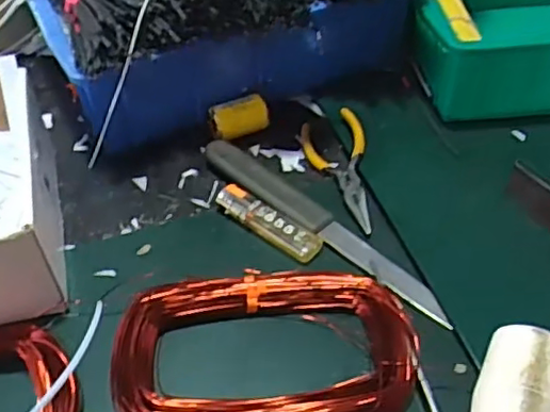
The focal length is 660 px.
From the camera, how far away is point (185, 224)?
490 mm

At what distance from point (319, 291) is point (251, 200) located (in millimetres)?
102

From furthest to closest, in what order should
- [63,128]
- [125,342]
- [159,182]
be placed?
[63,128] > [159,182] > [125,342]

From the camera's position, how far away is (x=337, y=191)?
505mm

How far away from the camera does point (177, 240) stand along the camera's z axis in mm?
478

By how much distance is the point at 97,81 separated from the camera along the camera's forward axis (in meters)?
0.48

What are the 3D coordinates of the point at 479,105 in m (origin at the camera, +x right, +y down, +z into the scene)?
(0.167, -0.081, 0.554)

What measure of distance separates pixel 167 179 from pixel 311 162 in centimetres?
11.5

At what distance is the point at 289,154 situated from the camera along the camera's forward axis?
54.5cm

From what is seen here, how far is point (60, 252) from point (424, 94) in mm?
331

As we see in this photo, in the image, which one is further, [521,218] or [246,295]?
[521,218]

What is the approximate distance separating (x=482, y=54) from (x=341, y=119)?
0.385ft

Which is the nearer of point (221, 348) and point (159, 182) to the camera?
point (221, 348)

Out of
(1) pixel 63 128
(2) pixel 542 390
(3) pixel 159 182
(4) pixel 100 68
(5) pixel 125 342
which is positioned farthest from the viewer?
(1) pixel 63 128

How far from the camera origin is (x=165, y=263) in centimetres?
46.3

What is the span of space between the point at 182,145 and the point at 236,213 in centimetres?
9.8

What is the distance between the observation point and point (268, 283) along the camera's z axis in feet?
1.38

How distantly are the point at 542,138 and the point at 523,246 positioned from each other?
117 mm

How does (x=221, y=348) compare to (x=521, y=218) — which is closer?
(x=221, y=348)

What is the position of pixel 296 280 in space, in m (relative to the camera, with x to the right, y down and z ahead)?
(0.014, 0.048, 0.419)

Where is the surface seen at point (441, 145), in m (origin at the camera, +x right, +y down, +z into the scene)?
(0.132, -0.047, 0.531)

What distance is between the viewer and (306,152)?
538mm

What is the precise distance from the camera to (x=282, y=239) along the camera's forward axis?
0.47 m
